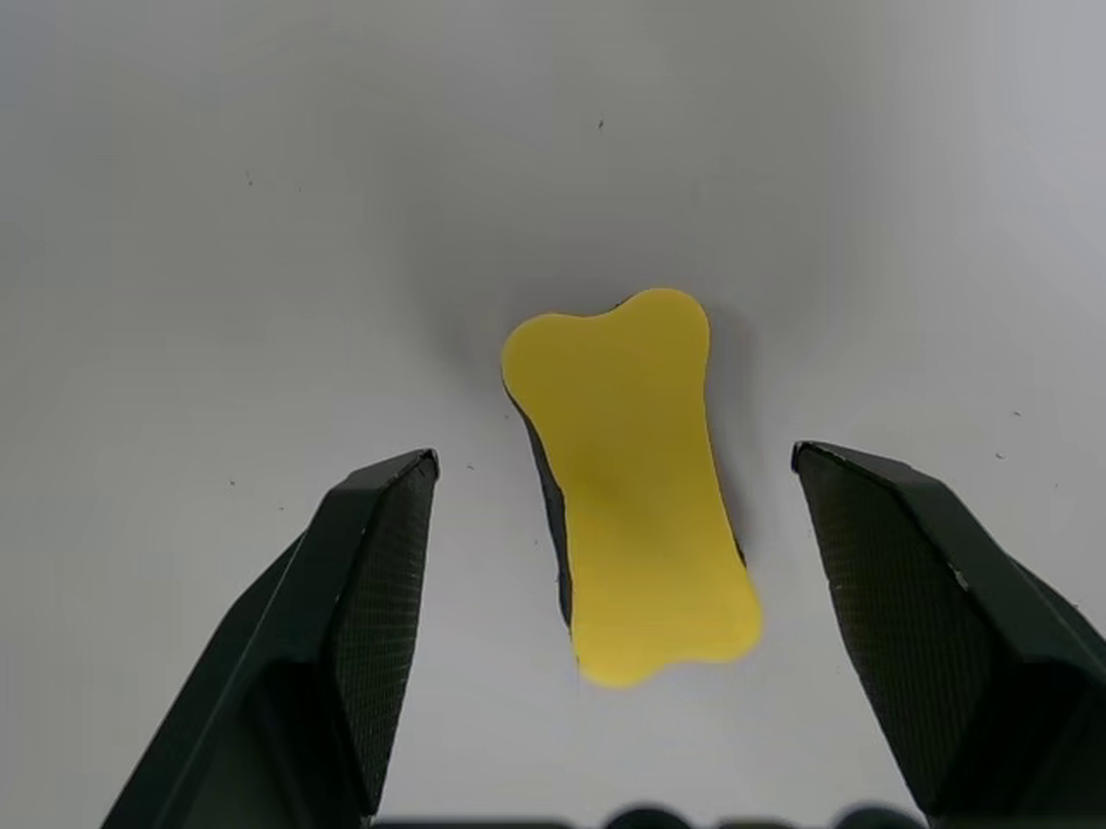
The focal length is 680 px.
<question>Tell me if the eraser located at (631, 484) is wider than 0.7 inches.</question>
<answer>yes</answer>
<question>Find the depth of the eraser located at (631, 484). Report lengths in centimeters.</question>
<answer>12.1 centimeters</answer>
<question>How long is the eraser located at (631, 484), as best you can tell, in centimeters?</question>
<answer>6.5 centimeters</answer>
